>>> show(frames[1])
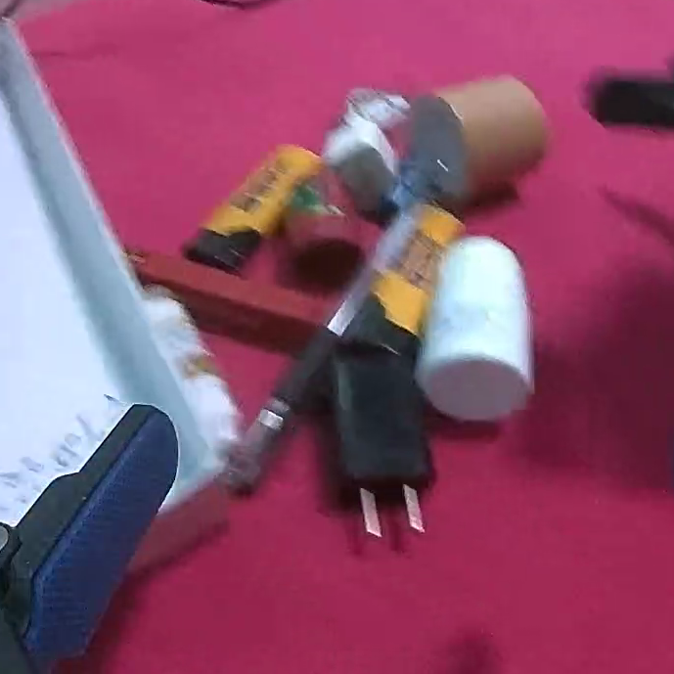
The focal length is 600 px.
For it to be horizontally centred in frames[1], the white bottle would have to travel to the left.
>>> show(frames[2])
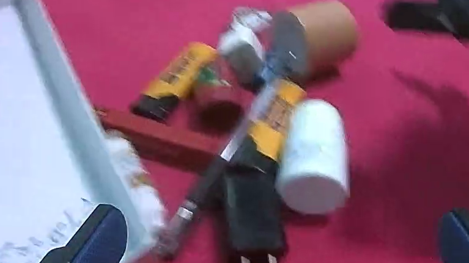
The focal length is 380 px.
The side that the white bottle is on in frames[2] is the right.
